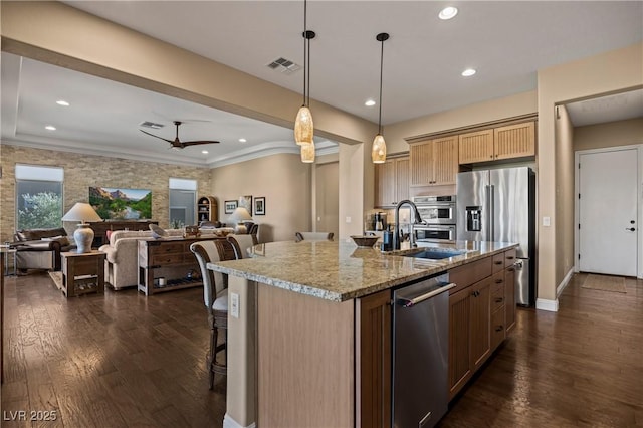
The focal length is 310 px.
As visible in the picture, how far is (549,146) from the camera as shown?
3.83 m

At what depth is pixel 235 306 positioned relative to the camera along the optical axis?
164cm

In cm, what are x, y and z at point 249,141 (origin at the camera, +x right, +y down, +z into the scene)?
(-193, -195, 820)

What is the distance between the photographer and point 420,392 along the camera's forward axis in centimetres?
150

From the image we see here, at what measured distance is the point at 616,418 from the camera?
181 cm

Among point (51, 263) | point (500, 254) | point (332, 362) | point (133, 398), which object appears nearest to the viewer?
point (332, 362)

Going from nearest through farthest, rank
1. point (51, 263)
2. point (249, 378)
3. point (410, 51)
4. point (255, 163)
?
point (249, 378) < point (410, 51) < point (51, 263) < point (255, 163)

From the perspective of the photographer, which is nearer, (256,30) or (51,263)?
(256,30)

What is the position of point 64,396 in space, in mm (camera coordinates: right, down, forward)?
(-1696, 1204, 2020)

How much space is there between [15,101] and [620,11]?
7759 millimetres

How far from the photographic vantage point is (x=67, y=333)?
10.2 ft

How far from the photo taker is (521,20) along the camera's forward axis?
2887 mm

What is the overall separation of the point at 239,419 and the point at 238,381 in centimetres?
19

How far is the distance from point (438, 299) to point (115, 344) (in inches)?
114

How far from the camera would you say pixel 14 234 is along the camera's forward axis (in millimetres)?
7180

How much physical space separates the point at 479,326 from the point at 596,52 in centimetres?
354

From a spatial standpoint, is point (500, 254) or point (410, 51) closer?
point (500, 254)

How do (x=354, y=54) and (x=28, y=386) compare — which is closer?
(x=28, y=386)

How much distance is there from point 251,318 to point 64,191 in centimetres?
914

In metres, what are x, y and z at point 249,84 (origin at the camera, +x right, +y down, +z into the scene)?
(-0.94, -1.69, 3.99)

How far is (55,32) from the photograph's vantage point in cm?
258

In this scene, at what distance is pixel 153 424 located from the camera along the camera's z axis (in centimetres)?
176

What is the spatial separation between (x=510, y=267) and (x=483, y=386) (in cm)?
124
